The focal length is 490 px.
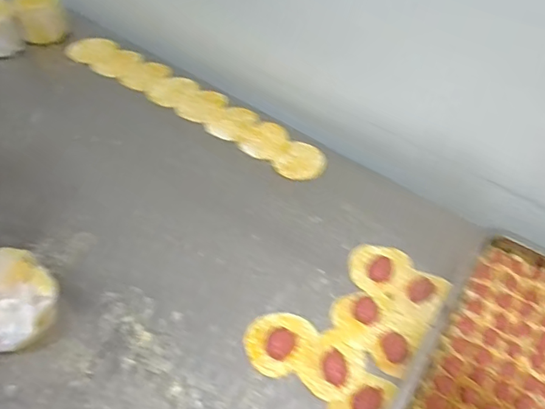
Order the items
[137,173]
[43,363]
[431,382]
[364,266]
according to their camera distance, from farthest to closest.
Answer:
1. [137,173]
2. [364,266]
3. [43,363]
4. [431,382]

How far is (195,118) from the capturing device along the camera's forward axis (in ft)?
2.835

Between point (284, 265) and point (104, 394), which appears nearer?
point (104, 394)

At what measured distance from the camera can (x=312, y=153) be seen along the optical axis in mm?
808

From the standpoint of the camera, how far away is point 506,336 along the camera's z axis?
1.872 feet

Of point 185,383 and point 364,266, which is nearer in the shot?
point 185,383

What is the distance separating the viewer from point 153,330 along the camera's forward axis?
609mm

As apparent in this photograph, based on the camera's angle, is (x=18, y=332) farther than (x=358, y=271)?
No

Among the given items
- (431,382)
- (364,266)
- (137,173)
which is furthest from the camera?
(137,173)

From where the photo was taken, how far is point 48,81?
0.927 meters

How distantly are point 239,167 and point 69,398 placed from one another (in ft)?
1.264

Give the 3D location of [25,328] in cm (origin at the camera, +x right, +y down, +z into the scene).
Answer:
(-26.3, 13.3, 54.1)

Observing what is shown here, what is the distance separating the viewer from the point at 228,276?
0.650 m

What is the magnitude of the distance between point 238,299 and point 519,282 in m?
0.367

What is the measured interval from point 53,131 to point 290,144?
1.382ft

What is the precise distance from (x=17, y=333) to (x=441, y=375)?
46.7 centimetres

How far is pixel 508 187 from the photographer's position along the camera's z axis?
877 mm

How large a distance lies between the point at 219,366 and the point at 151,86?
57.2cm

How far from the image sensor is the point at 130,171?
0.740 m

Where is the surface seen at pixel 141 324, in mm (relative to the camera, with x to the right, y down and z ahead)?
(-161, 148, 614)

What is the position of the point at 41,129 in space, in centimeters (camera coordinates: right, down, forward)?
(-40.6, -13.3, 89.1)

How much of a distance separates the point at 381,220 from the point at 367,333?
186 millimetres

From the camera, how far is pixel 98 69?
945mm
